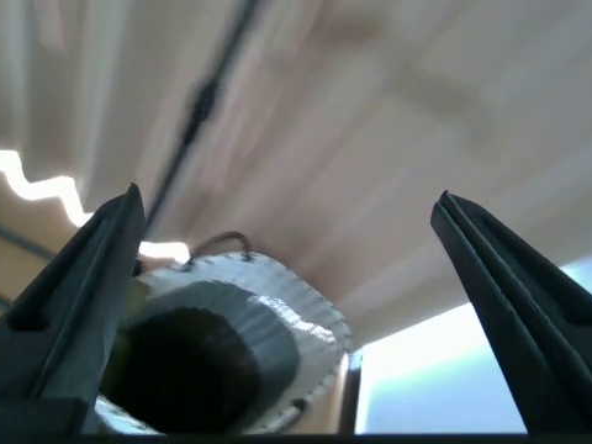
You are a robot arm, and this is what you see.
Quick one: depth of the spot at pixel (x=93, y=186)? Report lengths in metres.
Around 1.017 m.
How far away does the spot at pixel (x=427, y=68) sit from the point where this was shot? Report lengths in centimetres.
Around 66.7 cm.
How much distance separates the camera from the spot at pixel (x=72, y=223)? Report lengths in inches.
Around 40.0 in.
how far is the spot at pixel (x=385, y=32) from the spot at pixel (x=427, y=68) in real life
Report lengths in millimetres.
Around 95 mm.
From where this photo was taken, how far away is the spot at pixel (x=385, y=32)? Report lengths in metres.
Around 0.627 m.
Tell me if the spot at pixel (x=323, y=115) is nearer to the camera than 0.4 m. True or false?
False.
